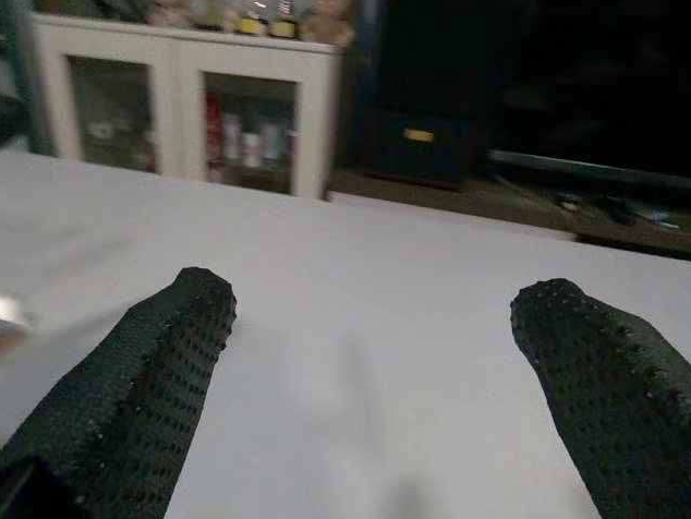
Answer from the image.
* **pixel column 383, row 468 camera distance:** 22.5 centimeters
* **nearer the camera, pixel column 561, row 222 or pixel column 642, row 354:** pixel column 642, row 354
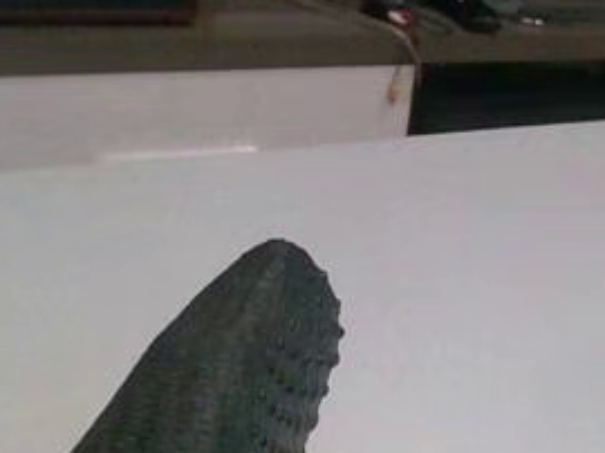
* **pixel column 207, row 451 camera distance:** 6.9 centimeters
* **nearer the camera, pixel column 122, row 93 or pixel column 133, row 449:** pixel column 133, row 449
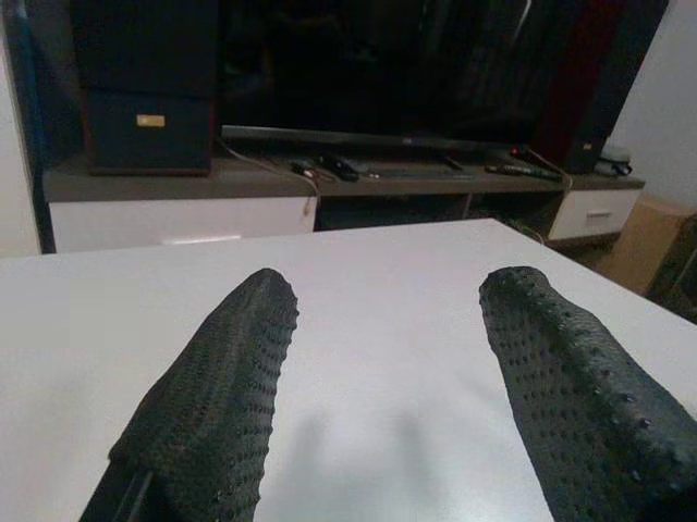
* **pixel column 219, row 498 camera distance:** 6.1 centimeters
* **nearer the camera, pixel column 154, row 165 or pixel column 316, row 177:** pixel column 154, row 165
